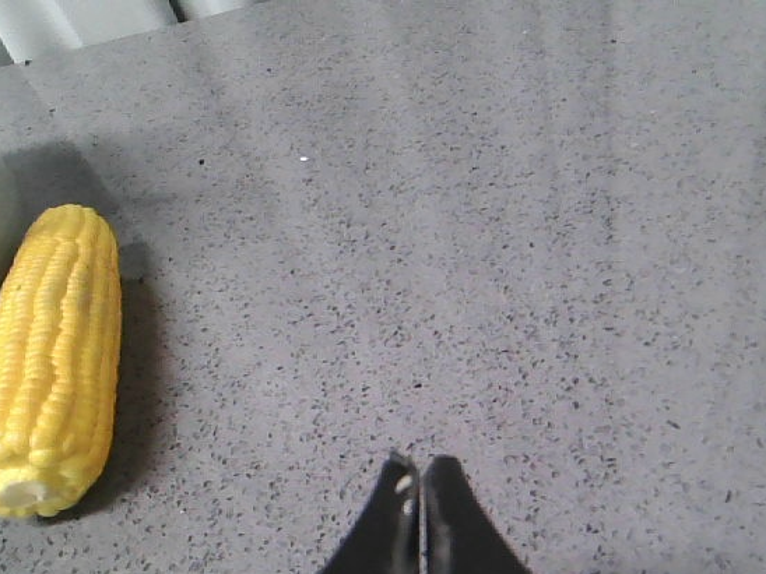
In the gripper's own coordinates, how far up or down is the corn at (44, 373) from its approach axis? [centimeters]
Down by 2.9 cm
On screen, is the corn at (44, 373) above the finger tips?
Yes
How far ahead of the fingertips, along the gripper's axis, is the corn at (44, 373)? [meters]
0.119 m
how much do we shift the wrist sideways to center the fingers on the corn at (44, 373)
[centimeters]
Left by 12.7 cm
